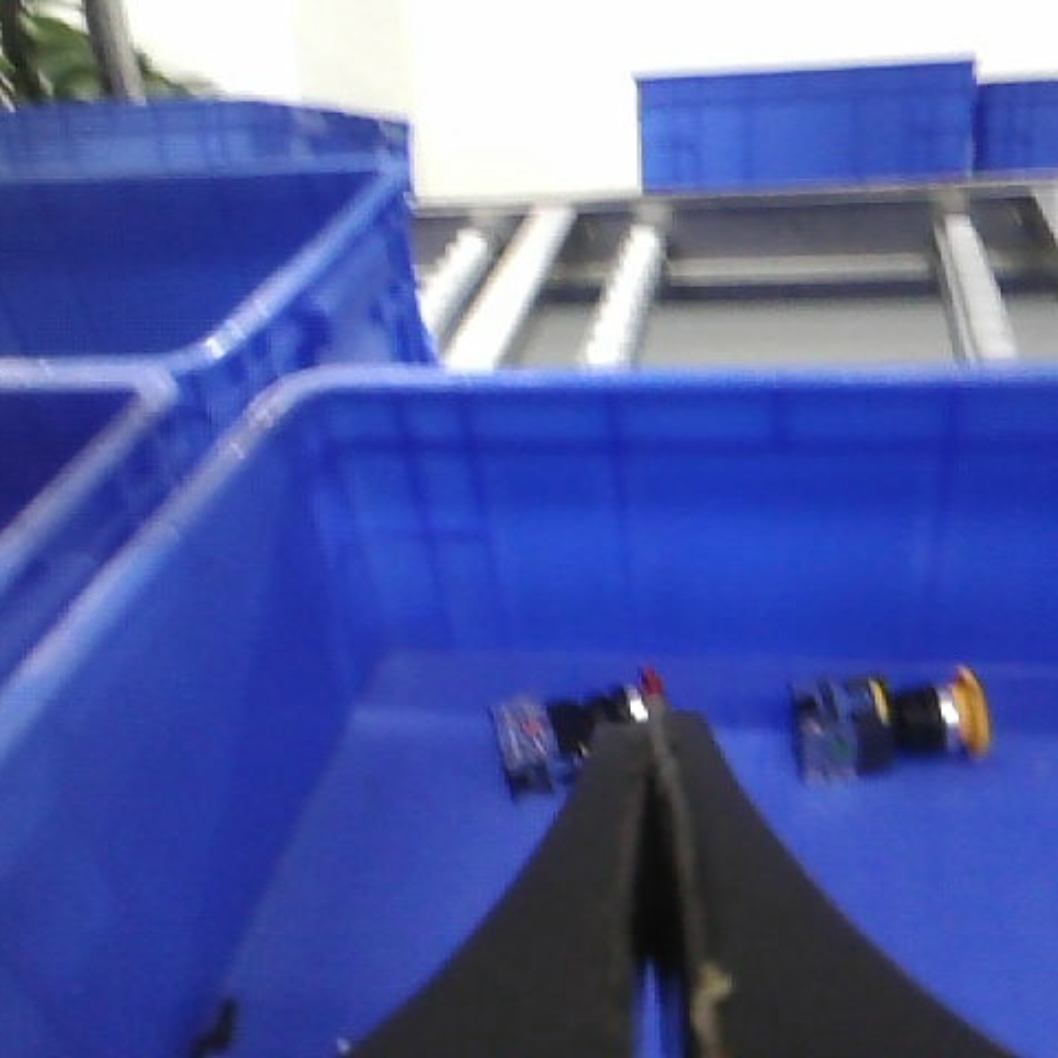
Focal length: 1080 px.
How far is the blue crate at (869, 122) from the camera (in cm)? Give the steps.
Real span ≈ 42.2 cm
Edge pixels: (641, 137), (971, 119)
Span in pixels = √((971 - 641)² + (137 - 119)²) = 330 px
Distance from the camera = focal length × real span / span in pixels = 1080 × 42.2 / 330 = 138.1 cm
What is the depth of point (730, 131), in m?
1.42
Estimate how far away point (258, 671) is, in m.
0.43
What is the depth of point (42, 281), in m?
0.84
